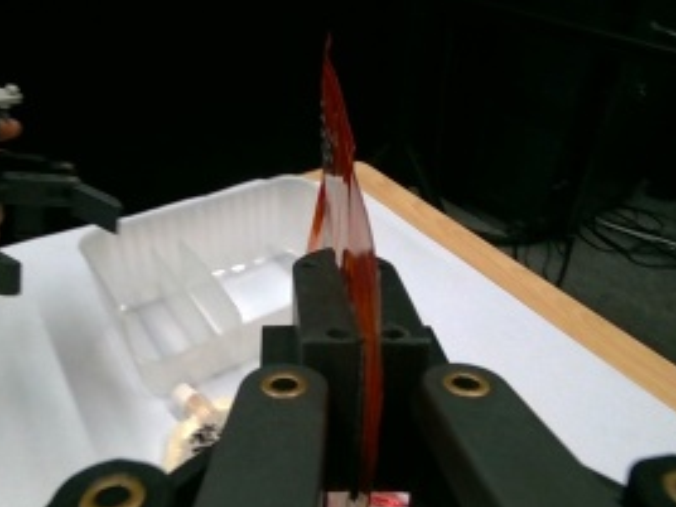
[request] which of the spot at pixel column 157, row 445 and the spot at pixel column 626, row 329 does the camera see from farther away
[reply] the spot at pixel column 626, row 329
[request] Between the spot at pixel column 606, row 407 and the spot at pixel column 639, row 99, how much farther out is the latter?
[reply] 112.0 cm
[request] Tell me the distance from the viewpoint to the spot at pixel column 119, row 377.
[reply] 45.6 cm
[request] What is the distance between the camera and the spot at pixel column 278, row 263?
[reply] 59.5 cm
